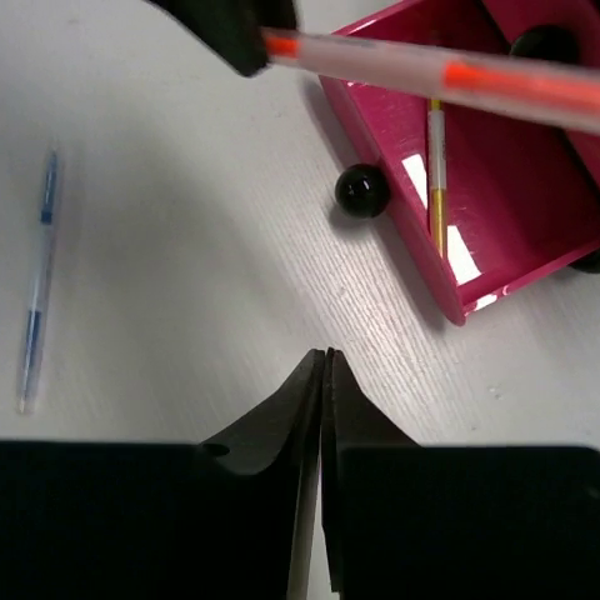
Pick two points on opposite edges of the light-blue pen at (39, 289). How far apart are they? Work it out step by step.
Actual size ≈ 14.6 cm
Endpoints: (25, 412), (56, 154)
Size in the image = √((56 - 25)² + (412 - 154)²) = 260 px
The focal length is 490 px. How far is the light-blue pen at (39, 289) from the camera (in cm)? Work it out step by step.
Depth = focal length × actual size / size in the image = 490 × 14.6 / 260 = 27.5 cm
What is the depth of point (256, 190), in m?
0.289
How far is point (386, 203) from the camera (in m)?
0.268
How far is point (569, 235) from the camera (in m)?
0.283
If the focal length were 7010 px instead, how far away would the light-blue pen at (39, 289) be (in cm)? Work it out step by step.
Depth = focal length × actual size / size in the image = 7010 × 14.6 / 260 = 393.6 cm
